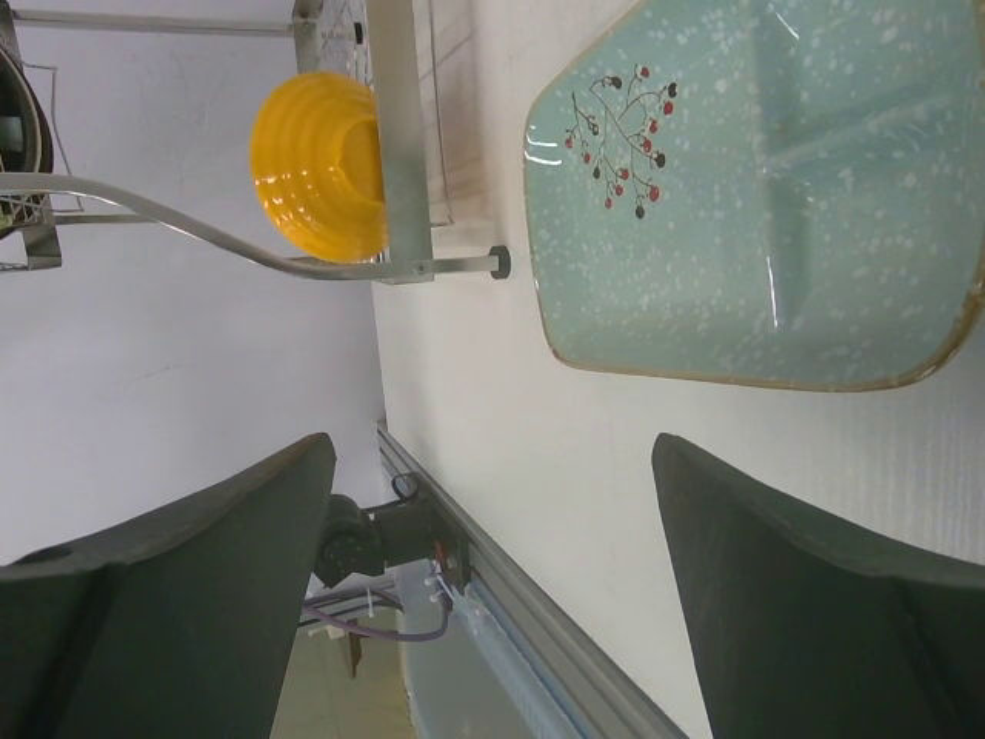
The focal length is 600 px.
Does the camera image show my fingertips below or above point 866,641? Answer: above
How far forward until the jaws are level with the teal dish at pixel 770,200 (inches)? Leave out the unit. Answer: 3
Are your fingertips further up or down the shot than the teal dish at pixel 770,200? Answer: down
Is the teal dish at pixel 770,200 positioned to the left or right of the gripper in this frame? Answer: right
